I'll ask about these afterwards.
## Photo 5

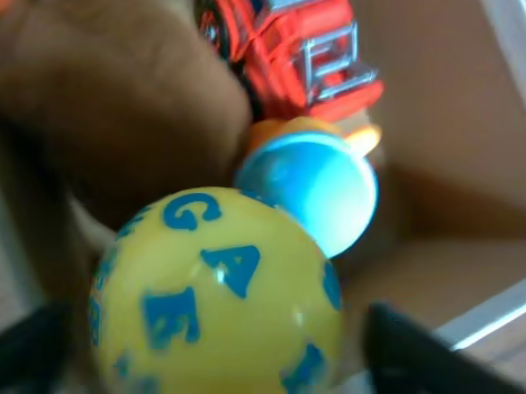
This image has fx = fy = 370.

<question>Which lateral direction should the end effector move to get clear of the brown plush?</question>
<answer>right</answer>
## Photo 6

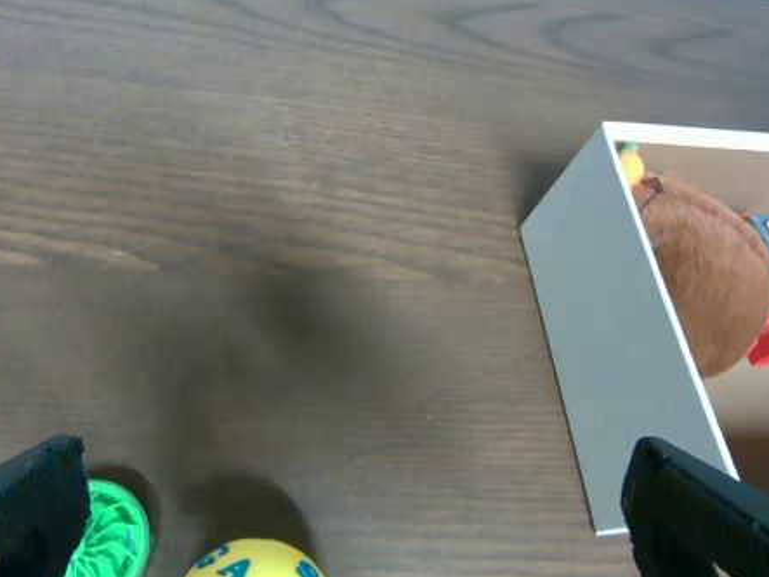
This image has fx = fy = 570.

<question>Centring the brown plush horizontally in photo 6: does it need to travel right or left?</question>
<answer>left</answer>
